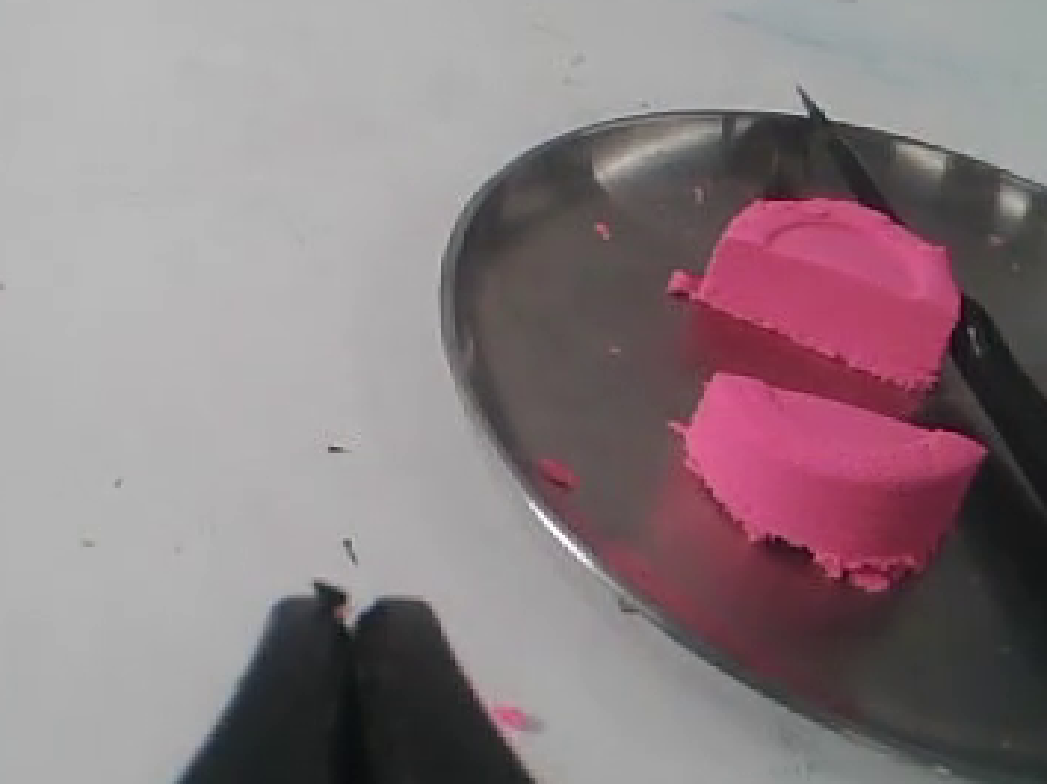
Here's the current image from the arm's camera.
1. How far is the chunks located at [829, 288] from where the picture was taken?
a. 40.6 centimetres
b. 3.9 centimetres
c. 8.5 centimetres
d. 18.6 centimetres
a
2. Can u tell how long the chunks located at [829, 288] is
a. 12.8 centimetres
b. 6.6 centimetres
b
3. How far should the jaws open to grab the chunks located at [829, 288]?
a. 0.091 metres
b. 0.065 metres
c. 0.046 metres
c
